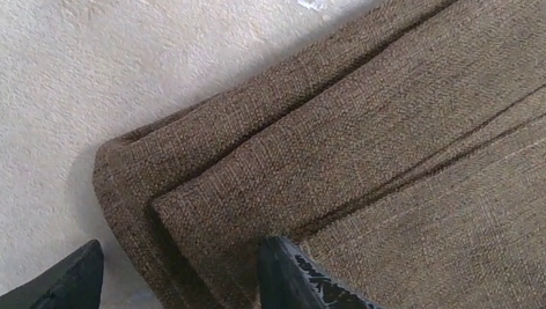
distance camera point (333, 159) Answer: 154 millimeters
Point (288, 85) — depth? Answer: 150 millimeters
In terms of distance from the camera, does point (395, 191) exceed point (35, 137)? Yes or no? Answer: Yes
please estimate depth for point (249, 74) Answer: 156 millimeters
